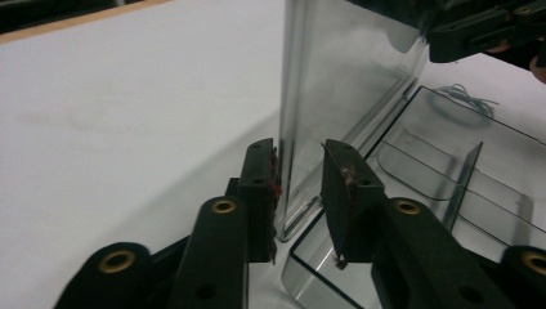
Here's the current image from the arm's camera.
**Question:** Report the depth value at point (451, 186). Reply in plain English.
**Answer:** The depth is 19.1 centimetres.

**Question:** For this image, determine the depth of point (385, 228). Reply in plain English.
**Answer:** 6.3 centimetres from the camera.

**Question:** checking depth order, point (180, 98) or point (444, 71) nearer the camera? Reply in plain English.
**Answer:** Point (180, 98), it seems.

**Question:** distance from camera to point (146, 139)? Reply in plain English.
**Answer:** Maybe 21.0 centimetres.

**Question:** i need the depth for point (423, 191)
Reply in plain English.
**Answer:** Roughly 20.3 centimetres from the viewpoint.

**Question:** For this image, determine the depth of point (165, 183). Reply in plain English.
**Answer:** That's 18.6 centimetres.

